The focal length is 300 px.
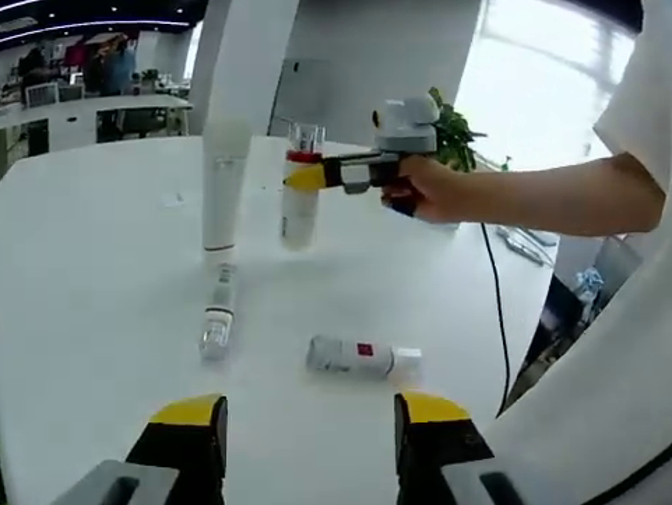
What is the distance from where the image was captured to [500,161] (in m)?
2.027

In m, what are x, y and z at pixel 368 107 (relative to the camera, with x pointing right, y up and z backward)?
(0.344, 1.436, -2.670)

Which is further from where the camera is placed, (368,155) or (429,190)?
(368,155)

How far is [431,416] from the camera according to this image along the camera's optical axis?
85mm

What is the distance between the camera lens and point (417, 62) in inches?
87.98

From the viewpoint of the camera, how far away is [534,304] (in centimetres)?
53.3

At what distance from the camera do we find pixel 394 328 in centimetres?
36.0

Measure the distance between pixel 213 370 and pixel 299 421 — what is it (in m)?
0.092

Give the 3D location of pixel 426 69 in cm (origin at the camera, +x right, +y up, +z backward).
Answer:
(85.3, 163.7, -219.9)

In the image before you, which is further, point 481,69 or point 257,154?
point 481,69

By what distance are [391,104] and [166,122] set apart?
3272 millimetres

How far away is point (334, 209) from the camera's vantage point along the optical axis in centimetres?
64.2

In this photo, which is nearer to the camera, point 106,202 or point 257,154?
point 106,202

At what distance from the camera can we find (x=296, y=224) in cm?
36.7

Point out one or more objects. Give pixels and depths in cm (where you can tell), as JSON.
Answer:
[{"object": "white pump bottle", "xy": [296, 199], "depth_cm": 35.3}, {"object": "tall white tube", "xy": [224, 185], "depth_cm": 30.5}, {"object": "white table", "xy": [84, 256], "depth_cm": 29.3}, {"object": "small clear bottle", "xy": [218, 316]}]

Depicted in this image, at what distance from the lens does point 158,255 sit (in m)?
0.346

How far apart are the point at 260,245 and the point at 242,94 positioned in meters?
2.574

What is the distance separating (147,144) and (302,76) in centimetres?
289.8
